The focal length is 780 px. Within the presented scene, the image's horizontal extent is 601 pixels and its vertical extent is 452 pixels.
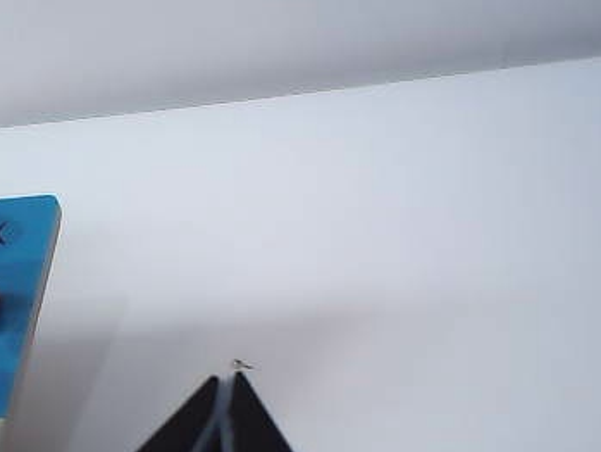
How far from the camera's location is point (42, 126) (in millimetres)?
527

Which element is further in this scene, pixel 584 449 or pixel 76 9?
pixel 76 9

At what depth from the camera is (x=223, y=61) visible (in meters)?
0.536

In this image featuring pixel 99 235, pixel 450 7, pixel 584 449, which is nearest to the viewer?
pixel 584 449

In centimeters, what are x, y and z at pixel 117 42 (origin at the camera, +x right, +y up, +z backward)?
(-12.4, 12.4, -53.2)

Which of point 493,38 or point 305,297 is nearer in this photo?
point 305,297

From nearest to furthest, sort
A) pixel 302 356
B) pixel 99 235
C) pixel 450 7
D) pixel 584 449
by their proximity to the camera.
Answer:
pixel 584 449
pixel 302 356
pixel 99 235
pixel 450 7

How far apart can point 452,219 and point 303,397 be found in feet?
0.404

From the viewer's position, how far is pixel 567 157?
378 mm

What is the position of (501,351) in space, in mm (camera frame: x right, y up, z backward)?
(67, -42, -264)

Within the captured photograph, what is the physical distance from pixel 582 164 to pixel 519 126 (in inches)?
2.16

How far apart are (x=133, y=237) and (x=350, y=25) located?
23.2 centimetres

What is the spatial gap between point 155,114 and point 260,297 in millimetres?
243

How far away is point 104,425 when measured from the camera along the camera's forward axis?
0.842ft

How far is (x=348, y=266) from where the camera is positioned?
12.67 inches

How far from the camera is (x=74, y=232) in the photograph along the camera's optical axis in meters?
0.383

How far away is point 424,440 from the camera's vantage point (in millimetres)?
233

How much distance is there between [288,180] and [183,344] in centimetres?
13.4

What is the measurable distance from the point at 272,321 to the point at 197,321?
0.030 meters

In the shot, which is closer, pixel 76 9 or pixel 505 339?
pixel 505 339

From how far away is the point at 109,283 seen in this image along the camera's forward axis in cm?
33.6

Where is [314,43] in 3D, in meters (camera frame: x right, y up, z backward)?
(0.009, 0.121, -0.528)

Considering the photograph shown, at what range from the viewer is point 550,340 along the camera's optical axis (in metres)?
0.265
